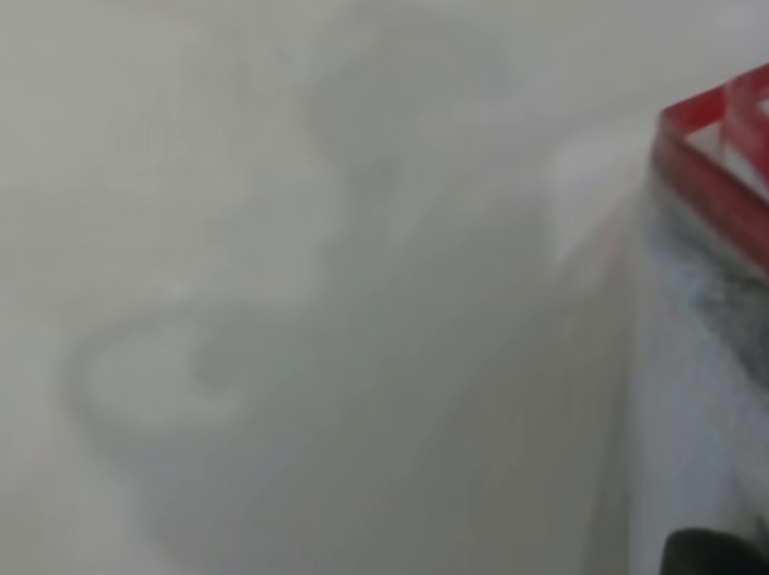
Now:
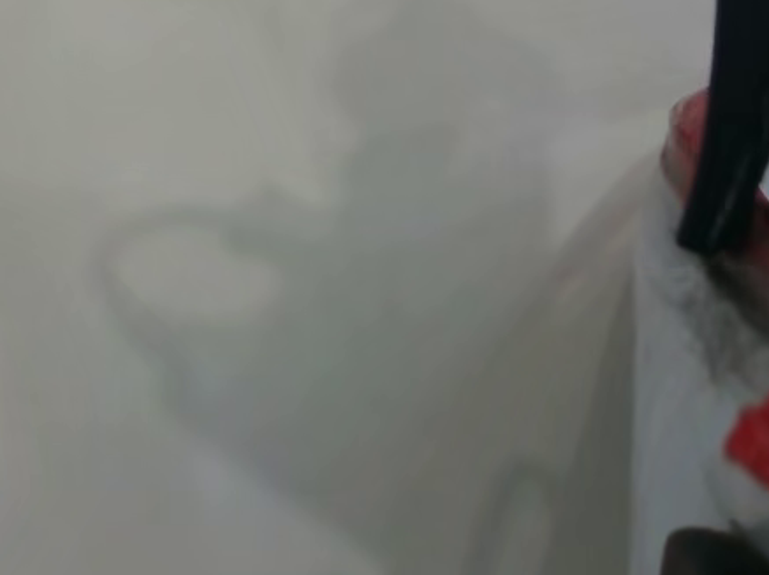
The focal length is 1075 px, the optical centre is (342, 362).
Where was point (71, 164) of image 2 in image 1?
[43, 265]
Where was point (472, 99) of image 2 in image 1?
[455, 127]
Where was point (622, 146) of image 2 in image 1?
[620, 155]
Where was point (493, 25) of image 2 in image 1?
[469, 42]
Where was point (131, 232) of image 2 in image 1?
[113, 330]
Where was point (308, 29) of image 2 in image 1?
[275, 77]
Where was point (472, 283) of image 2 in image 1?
[476, 332]
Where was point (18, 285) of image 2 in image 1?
[2, 406]
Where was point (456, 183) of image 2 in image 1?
[448, 223]
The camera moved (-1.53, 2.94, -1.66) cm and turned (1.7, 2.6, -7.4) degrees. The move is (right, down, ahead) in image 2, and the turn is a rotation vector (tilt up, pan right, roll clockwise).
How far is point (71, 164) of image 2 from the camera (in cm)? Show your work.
In image 1: (43, 265)
Lens distortion: small
With the camera's turn undone = (43, 265) rotated by (-1.7, -2.6, 7.4) degrees = (4, 255)
Disparity in y = 255 - 164 = 91 px
Pixels from centre = 255 - 362 = -107 px
Depth = (focal length × move down - pixels from centre × move ahead) / disparity = (1075 × 2.94 - (-107) × (-1.66)) / 91 = (3160.5 - 177.62) / 91 = 2982.88 / 91 = 32.8 cm
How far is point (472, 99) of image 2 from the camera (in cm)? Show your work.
In image 1: (455, 127)
Lens distortion: small
With the camera's turn undone = (455, 127) rotated by (-1.7, -2.6, 7.4) degrees = (432, 174)
Disparity in y = 174 - 99 = 75 px
Pixels from centre = 174 - 362 = -188 px
Depth = (focal length × move down - pixels from centre × move ahead) / disparity = (1075 × 2.94 - (-188) × (-1.66)) / 75 = (3160.5 - 312.08) / 75 = 2848.42 / 75 = 38.0 cm
